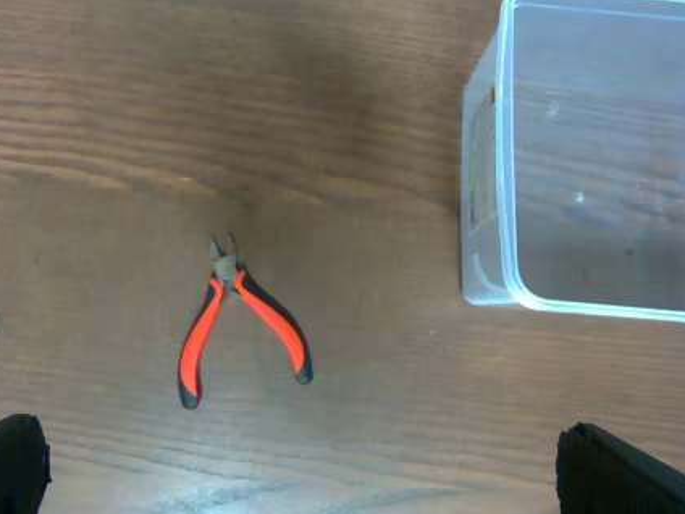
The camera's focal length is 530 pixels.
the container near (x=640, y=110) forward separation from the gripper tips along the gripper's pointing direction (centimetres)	32.8
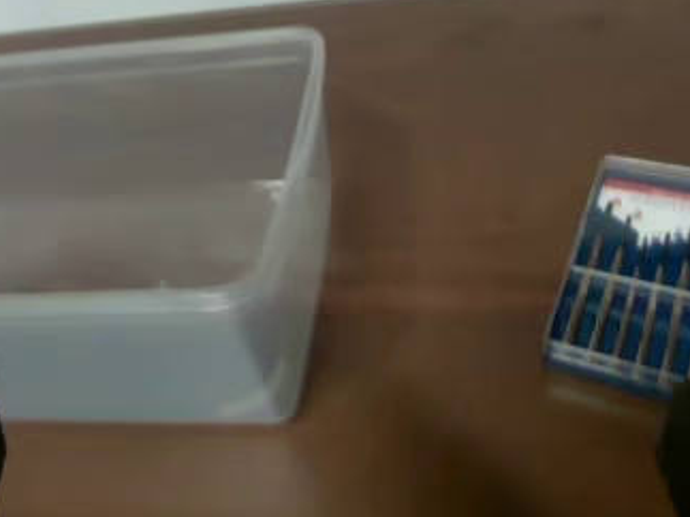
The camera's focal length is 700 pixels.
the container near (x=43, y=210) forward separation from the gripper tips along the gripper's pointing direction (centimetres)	32.0
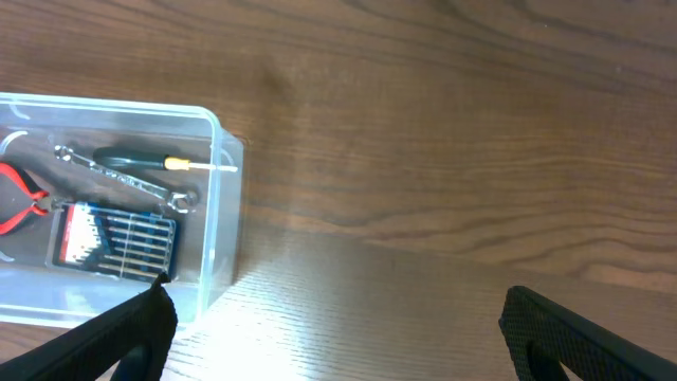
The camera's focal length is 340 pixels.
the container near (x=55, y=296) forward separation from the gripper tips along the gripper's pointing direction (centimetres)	20.5
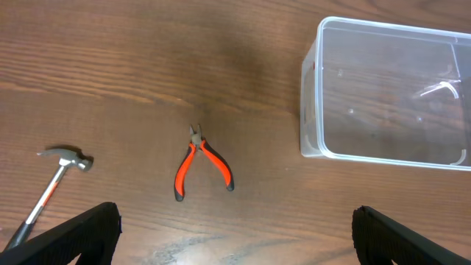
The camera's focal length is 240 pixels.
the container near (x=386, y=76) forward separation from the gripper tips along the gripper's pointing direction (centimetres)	34.0
